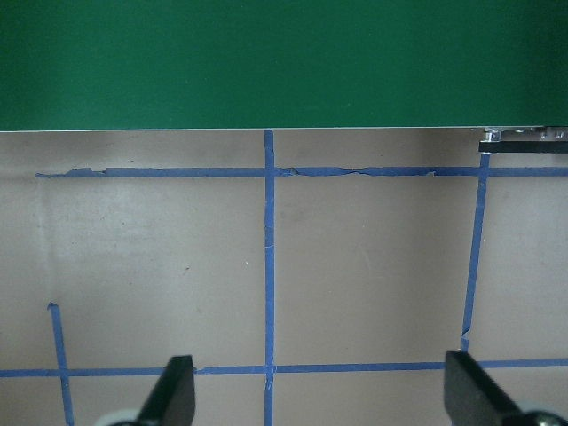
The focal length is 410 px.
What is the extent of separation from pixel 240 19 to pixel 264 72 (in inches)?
1.86

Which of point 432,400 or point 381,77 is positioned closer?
point 381,77

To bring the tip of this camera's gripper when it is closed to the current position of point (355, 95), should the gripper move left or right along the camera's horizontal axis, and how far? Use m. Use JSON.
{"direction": "right", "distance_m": 0.050}

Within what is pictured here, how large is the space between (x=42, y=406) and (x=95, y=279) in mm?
184

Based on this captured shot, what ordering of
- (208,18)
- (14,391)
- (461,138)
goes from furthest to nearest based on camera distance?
(14,391)
(461,138)
(208,18)

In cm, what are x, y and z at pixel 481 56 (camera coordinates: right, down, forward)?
(17.3, -13.8, 36.4)

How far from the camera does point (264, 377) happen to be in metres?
0.504

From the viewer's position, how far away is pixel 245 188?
45.4 centimetres

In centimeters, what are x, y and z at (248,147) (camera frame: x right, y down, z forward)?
(-4.0, -7.0, 44.4)

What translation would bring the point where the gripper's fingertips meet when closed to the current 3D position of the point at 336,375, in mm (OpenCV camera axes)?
(51, 142, 347)

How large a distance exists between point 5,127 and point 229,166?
0.206 meters

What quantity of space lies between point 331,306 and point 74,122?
33.0cm

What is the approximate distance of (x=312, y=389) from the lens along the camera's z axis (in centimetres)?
51.0

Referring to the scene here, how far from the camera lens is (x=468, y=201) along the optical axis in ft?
1.532

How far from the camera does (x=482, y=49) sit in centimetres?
36.2

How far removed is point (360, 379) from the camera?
51.0 cm

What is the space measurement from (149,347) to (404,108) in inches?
15.24

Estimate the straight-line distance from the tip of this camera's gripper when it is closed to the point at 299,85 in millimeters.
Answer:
264

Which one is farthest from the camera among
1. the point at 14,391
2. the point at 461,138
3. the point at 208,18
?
the point at 14,391

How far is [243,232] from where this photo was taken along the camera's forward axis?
46.4cm

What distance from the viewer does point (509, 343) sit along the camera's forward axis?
0.508m

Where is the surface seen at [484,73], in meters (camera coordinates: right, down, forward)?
(0.176, -0.124, 0.367)

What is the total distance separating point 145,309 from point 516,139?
43.4cm

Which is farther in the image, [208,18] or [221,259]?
[221,259]

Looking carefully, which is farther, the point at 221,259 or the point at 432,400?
the point at 432,400

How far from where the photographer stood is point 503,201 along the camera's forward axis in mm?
469

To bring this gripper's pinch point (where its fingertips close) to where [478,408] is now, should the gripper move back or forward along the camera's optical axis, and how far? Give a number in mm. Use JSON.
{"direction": "back", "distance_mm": 41}
